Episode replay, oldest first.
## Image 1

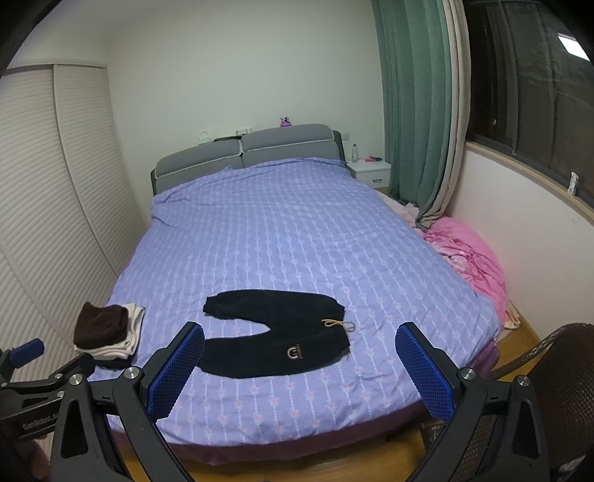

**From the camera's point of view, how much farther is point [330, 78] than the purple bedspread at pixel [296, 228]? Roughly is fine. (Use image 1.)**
0.7 m

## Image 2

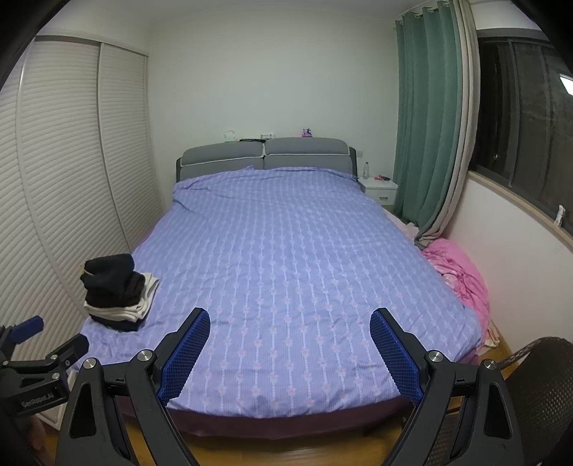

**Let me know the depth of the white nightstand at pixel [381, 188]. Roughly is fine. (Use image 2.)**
2.2 m

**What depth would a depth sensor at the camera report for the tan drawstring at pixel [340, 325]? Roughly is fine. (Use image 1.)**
0.7 m

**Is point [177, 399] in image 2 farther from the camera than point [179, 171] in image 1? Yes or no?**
no

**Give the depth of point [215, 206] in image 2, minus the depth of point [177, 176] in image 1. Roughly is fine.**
-0.4 m

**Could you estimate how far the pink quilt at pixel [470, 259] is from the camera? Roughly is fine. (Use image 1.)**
1.2 m

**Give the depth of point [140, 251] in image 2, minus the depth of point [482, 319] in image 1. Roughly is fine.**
0.5 m

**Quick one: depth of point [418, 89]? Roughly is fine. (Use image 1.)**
1.4 m

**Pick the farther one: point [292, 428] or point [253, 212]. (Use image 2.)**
point [253, 212]

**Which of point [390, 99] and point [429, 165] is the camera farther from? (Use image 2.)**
point [390, 99]

